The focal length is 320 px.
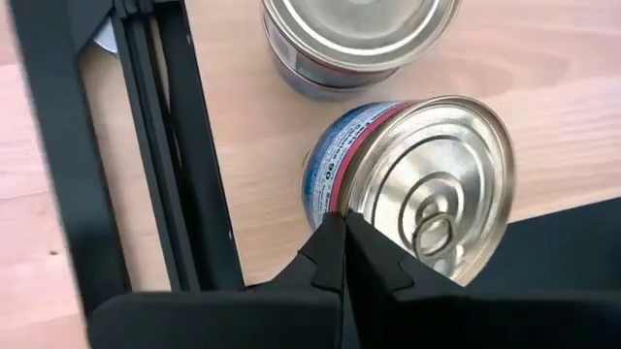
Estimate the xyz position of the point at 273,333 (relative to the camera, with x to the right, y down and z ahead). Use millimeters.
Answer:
(-5, 18, 36)

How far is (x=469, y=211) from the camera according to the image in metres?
0.130

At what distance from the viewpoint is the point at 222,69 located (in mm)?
198

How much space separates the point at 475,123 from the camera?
0.404 ft

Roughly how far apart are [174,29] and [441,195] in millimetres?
196

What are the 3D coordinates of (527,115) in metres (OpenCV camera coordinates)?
(0.154, -0.044, 0.224)

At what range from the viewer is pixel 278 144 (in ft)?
0.659

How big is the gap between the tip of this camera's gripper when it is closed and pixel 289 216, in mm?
96

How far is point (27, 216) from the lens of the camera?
205mm

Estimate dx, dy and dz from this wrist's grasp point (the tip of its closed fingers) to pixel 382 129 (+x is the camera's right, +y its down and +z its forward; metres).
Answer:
(0.014, -0.036, 0.000)

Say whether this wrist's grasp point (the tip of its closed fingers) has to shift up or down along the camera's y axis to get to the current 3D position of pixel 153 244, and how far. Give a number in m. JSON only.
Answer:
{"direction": "down", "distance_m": 0.027}

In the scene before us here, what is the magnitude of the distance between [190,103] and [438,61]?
169 millimetres

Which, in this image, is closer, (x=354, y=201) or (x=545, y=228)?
(x=354, y=201)

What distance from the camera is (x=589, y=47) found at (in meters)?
0.230

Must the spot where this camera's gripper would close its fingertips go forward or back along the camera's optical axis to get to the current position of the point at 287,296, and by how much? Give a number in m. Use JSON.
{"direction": "back", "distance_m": 0.074}

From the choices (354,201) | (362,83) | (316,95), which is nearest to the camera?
(354,201)

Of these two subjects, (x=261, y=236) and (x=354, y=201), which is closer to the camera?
(x=354, y=201)

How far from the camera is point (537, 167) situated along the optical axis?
8.88 inches

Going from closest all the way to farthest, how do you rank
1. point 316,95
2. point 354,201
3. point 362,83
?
1. point 354,201
2. point 362,83
3. point 316,95

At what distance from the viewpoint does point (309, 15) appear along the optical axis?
4.95 inches

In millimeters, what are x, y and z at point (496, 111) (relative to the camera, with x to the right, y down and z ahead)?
(129, -47, 220)

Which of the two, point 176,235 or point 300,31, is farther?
point 176,235

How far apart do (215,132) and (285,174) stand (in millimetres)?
51

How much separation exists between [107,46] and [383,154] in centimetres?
20.7

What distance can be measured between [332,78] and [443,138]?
60mm

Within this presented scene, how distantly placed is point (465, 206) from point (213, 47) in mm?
171

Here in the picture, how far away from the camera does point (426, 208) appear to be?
123 millimetres
